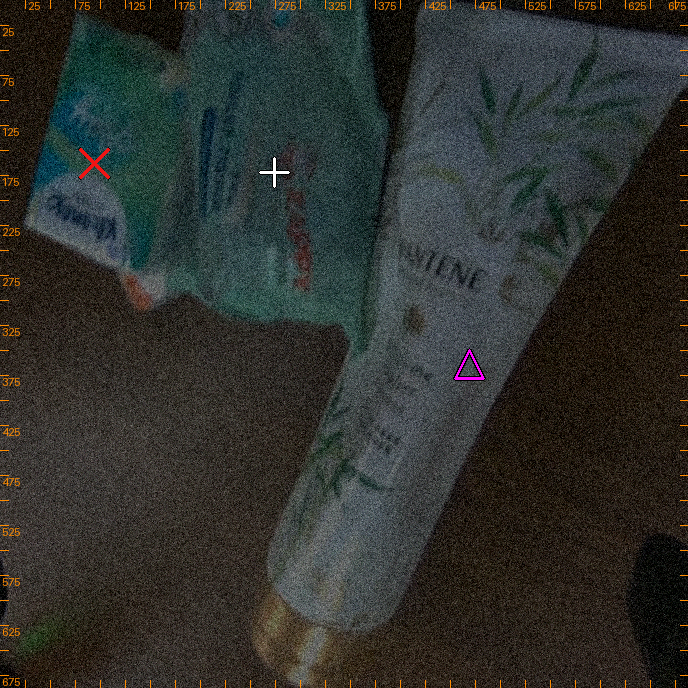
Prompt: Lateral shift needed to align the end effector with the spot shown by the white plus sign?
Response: left 1.1 cm

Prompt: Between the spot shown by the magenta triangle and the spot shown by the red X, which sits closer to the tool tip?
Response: the spot shown by the magenta triangle

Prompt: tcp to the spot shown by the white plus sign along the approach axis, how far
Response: 11.2 cm

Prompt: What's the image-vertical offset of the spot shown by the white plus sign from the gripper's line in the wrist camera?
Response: up 4.1 cm

